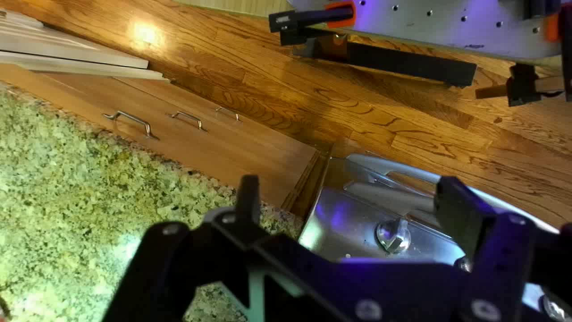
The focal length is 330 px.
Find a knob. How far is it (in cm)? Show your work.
Location: (393, 235)
Endpoints: (389, 220), (397, 253)
Size in pixels = sqrt((397 - 389)^2 + (253 - 220)^2) = 34 px
True size ≈ 4.8 cm
Distance = focal length * true size / size in pixels = 330 * 4.8 / 34 = 46.6 cm
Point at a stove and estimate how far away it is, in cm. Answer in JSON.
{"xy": [342, 223], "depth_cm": 49.7}
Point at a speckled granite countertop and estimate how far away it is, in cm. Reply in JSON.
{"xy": [85, 192], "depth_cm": 55.6}
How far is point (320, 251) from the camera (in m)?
0.485
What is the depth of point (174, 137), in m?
0.674
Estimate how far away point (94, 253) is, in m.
0.577
